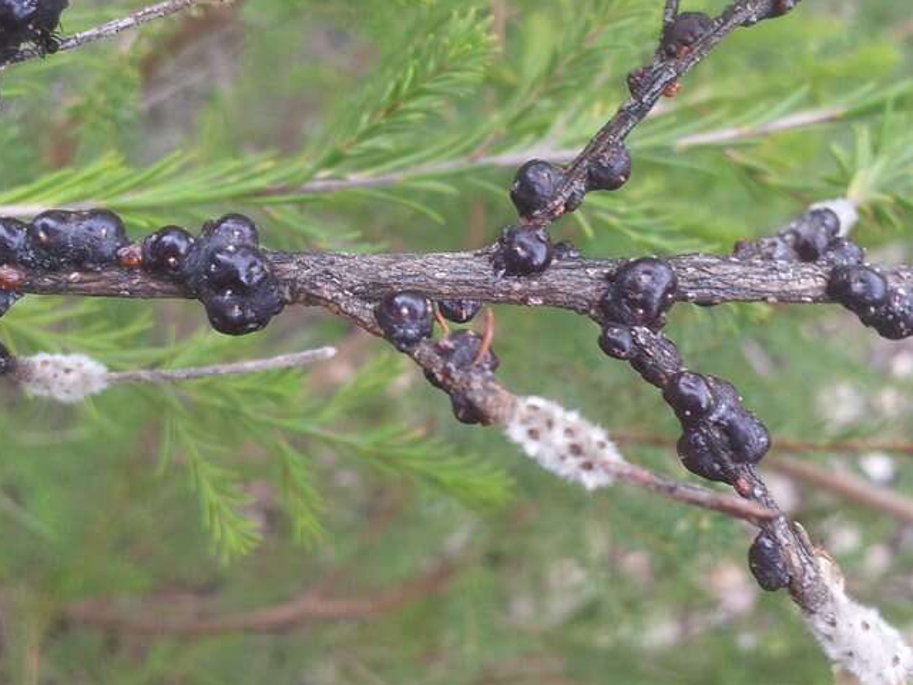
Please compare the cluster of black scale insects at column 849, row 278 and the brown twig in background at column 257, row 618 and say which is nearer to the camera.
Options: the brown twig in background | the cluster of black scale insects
the cluster of black scale insects

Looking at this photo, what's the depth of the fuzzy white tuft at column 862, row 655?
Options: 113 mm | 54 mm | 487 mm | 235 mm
113 mm

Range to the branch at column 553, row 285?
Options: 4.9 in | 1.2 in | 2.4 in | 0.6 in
4.9 in

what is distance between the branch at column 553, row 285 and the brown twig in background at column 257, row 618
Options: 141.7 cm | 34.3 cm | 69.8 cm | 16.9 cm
16.9 cm

